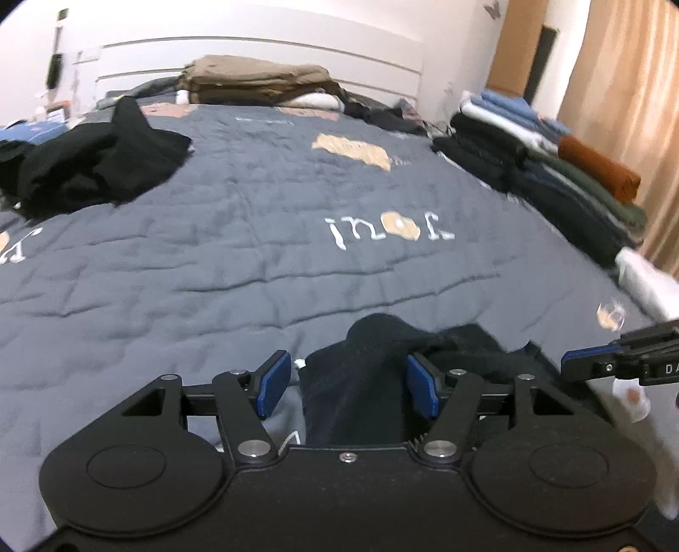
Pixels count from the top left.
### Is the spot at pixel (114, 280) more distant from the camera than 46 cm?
no

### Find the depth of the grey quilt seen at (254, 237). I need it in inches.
12.8 in

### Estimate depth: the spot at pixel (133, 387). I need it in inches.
6.2 in

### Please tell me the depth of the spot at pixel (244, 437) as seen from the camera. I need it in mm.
61 mm

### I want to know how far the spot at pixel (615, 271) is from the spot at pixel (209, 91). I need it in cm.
136.6 cm

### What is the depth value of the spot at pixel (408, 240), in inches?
15.8 in

